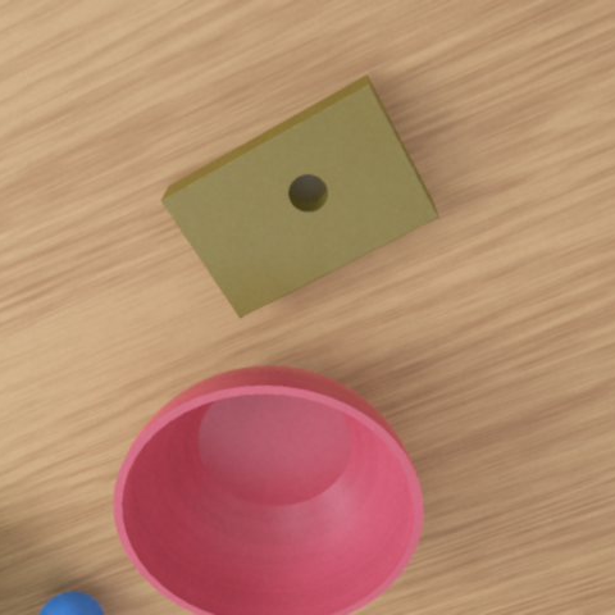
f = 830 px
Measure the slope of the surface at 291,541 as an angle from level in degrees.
approx. 55°

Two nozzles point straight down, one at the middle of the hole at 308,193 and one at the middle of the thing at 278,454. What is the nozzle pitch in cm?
approx. 12cm

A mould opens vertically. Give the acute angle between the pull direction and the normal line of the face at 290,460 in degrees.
approx. 0°

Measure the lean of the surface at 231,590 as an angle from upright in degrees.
approx. 16°

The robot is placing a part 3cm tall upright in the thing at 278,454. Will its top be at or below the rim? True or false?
true

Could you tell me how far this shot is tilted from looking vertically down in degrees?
approx. 26°

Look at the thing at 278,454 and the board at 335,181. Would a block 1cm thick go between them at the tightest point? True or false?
true

